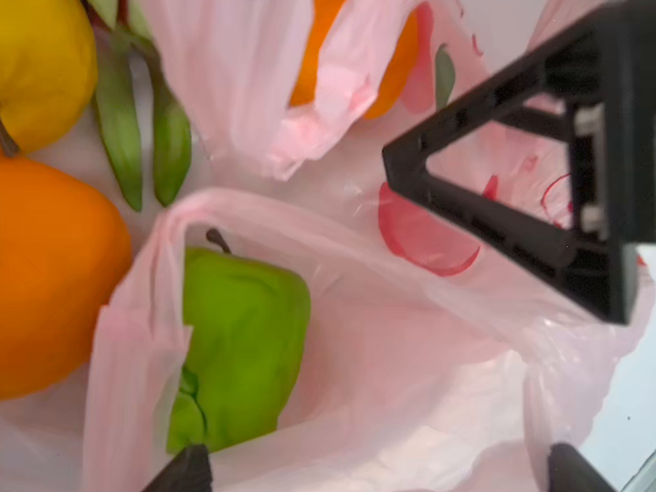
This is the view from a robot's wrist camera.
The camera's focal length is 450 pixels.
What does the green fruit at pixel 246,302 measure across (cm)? 3.8 cm.
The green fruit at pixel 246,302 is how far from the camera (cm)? 14.4 cm.
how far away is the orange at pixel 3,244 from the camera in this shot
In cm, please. 13.4 cm.
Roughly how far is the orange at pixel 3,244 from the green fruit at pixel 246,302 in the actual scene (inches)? 2.9 in.
